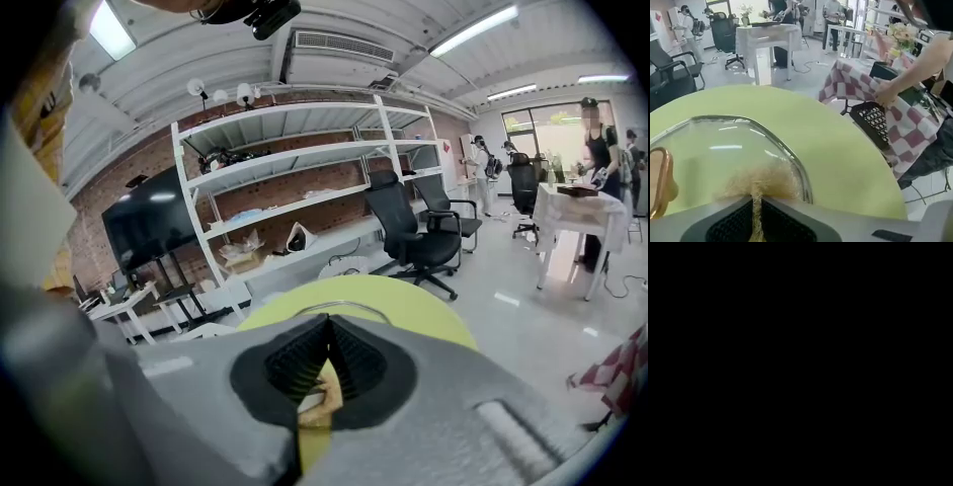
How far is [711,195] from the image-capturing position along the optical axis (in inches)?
4.38

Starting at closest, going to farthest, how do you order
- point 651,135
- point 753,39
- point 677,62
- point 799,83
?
point 651,135 < point 677,62 < point 753,39 < point 799,83

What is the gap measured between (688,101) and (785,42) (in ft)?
5.37

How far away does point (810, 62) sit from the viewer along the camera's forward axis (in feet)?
8.95

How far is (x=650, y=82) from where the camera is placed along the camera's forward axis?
647 mm

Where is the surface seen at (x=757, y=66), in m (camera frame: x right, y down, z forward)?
(-0.552, -0.764, 1.616)

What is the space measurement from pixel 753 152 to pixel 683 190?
113 millimetres

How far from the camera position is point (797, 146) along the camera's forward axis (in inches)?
7.57

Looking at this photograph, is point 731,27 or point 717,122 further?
point 731,27

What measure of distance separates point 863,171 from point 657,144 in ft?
1.15

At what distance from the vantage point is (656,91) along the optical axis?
45.2cm

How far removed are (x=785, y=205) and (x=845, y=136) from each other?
0.561 ft

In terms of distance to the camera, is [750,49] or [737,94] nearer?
[737,94]

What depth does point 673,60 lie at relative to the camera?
43.14 inches

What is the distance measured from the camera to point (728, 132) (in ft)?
0.60

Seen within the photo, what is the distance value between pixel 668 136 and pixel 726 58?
3.55 m

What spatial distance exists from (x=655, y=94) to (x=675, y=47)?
251.3cm

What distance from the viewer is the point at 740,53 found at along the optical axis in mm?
1796

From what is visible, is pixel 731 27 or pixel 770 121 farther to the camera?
pixel 731 27

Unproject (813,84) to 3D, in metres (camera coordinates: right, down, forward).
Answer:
(0.194, -0.558, 2.041)

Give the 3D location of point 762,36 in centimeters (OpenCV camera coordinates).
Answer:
(-39.0, -102.1, 135.5)

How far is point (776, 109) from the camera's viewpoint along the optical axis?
9.71 inches

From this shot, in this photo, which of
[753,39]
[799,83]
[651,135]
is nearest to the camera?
[651,135]
